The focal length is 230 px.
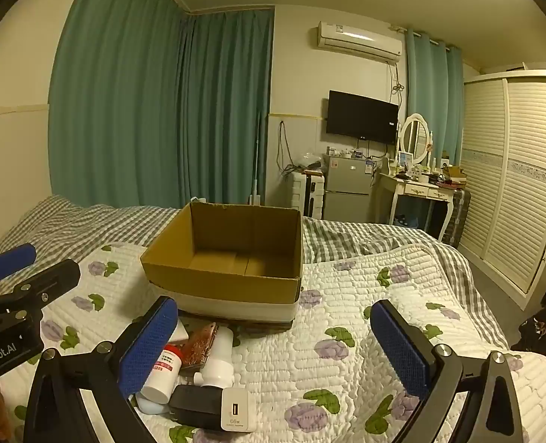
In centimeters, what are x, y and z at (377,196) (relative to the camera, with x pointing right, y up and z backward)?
(104.3, 25.5, -213.7)

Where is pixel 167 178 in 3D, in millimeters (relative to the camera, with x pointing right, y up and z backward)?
(-1023, 423, -2059)

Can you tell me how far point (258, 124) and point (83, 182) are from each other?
5.613 feet

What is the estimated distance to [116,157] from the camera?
4.062 feet

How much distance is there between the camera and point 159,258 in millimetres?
324

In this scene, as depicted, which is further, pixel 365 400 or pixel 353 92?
pixel 353 92

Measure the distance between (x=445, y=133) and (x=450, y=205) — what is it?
2.821 ft

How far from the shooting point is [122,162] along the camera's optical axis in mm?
1307

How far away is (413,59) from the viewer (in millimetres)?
1697

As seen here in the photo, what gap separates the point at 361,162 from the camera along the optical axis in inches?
72.18

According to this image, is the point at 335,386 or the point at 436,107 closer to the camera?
the point at 335,386

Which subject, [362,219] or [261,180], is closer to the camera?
[362,219]

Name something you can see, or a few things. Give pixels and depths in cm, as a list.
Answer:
- white charger [238, 411]: 17.0 cm

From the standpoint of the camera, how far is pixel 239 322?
322 mm

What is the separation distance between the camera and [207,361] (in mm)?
236

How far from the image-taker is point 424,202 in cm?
213.3

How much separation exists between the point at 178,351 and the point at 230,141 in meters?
2.206

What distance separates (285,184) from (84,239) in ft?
6.610
